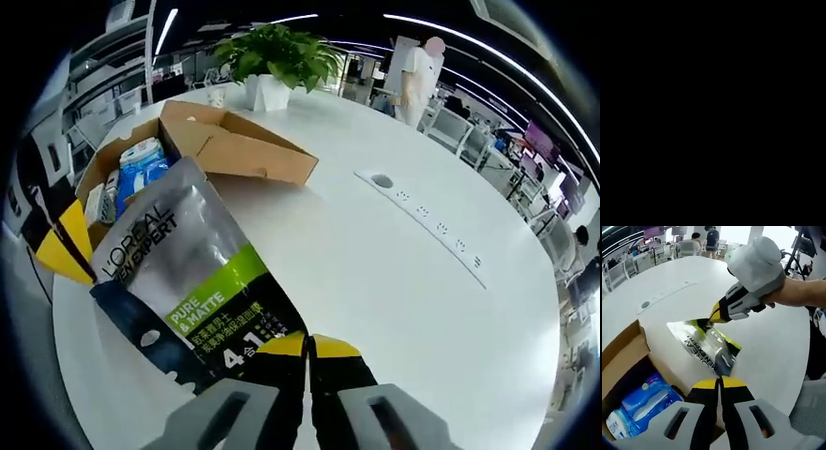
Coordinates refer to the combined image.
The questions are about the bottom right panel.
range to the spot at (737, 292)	17.2 cm
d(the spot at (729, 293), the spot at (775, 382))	24.1 cm
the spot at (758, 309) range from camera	15.2 cm
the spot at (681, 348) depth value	22.9 cm
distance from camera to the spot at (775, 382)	19.5 cm
